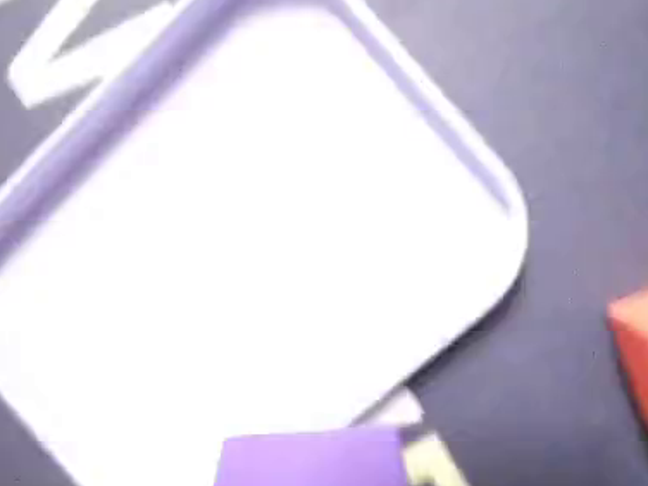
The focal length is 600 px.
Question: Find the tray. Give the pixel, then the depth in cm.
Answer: (31, 233), 14 centimeters

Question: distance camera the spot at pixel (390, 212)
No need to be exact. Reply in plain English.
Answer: Close to 13 centimeters.

